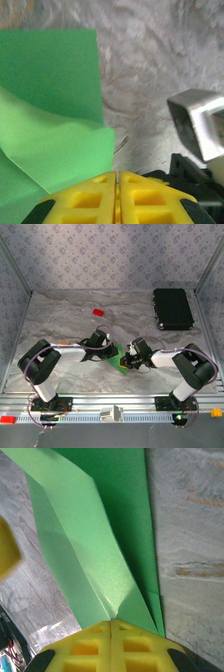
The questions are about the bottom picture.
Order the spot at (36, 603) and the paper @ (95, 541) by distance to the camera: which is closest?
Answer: The paper @ (95, 541) is closer to the camera.
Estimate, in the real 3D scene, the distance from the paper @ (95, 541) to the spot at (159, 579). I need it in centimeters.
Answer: That's roughly 3.1cm.
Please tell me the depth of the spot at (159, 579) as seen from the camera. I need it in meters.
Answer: 0.065m, roughly.
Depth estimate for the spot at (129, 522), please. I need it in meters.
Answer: 0.063m from the camera.
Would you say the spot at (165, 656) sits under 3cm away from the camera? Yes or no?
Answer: no
